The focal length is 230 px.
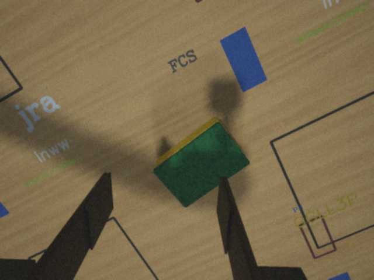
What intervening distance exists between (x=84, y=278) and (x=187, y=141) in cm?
25.9

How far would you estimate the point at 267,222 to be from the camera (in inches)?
12.34

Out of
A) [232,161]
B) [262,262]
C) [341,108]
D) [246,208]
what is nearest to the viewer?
[232,161]

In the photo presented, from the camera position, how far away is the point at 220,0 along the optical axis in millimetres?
240

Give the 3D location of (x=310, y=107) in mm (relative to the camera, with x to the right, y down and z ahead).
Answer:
(143, -38, 271)

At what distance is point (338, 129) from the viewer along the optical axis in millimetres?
278

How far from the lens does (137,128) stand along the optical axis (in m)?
0.28

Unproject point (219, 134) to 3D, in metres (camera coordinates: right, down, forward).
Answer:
(0.033, -0.006, 0.241)

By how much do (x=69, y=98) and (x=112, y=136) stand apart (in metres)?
0.06

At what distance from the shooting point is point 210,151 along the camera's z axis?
0.25 m

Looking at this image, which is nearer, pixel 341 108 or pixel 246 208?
pixel 341 108

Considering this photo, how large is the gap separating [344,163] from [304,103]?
9.5cm

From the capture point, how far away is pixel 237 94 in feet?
0.87

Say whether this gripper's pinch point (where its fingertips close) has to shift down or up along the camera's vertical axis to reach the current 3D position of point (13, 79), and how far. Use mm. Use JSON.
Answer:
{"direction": "up", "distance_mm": 98}

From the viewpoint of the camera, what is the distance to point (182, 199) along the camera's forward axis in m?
0.26

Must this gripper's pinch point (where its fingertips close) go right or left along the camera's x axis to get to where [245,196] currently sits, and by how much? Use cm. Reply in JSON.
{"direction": "right", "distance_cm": 8.8}

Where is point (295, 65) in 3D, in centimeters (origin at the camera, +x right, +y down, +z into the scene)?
(12.0, -8.3, 25.8)

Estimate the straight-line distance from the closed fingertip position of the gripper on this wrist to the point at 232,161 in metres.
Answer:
0.13

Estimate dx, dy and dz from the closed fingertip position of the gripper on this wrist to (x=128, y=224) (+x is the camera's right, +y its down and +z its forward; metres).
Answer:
(-0.066, 0.082, 0.177)

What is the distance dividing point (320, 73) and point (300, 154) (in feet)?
0.31

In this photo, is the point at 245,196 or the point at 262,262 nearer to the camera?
the point at 245,196

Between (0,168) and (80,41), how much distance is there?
188 millimetres

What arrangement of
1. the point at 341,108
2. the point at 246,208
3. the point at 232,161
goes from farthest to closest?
1. the point at 246,208
2. the point at 341,108
3. the point at 232,161

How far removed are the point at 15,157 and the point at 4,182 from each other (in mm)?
38

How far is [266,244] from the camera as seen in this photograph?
32.3 cm

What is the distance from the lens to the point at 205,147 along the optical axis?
0.24 metres
